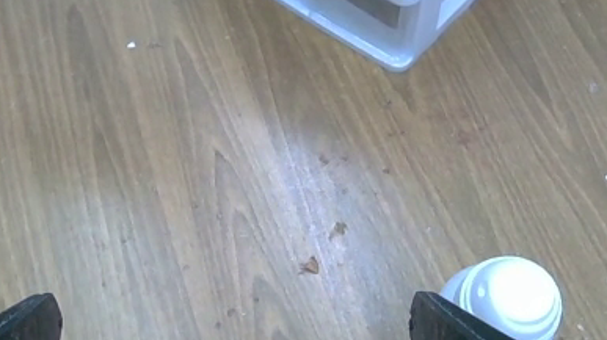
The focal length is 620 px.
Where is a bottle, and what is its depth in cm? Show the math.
Location: (508, 293)
Opposite edges: (468, 268), (559, 321)
Apparent size = sqrt((559 - 468)^2 + (321 - 268)^2) = 105 px
Actual size ≈ 3.4 cm
Distance from the camera = focal length * actual size / apparent size = 620 * 3.4 / 105 = 20.1 cm
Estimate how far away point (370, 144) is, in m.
0.40
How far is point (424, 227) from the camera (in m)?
0.37
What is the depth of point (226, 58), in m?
0.43
